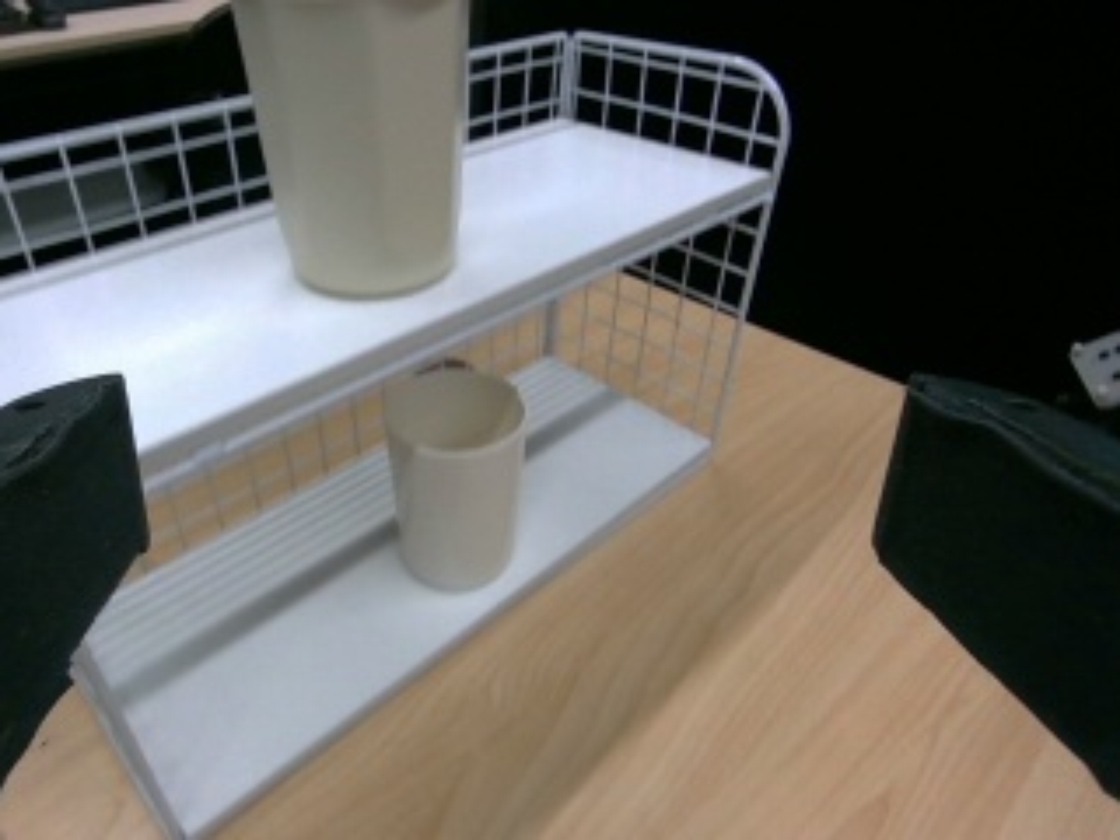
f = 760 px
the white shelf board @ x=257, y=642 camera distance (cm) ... 39.4
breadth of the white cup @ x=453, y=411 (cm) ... 6.3
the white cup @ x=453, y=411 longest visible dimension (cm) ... 11.9
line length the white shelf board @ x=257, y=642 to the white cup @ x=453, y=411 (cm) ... 15.8
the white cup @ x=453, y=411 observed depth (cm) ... 40.5
